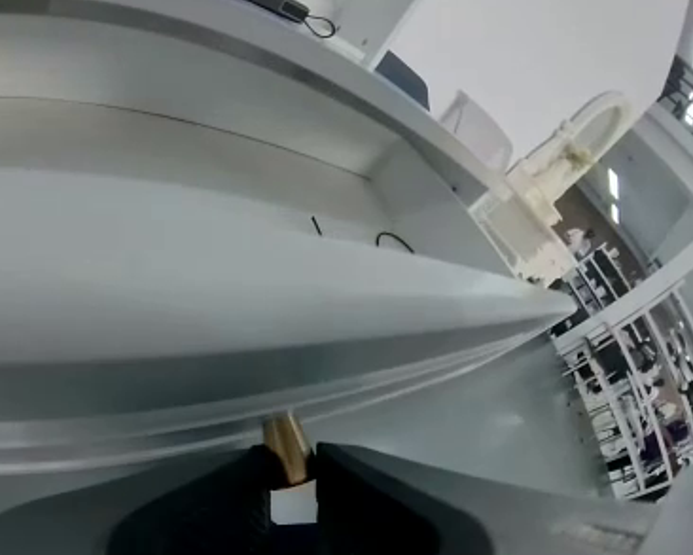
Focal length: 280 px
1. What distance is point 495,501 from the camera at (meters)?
0.053
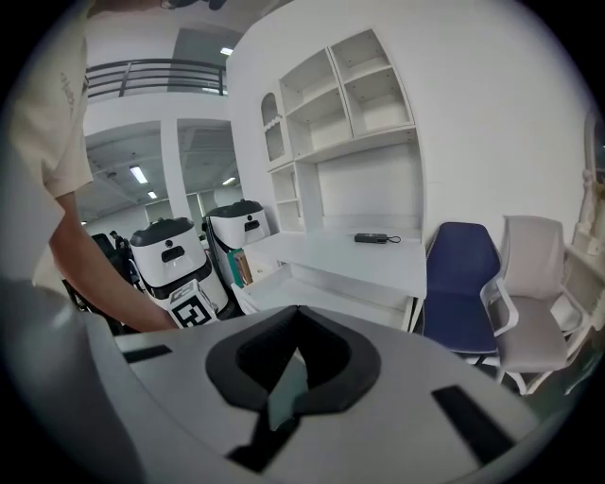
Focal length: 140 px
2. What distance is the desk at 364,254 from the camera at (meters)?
0.568
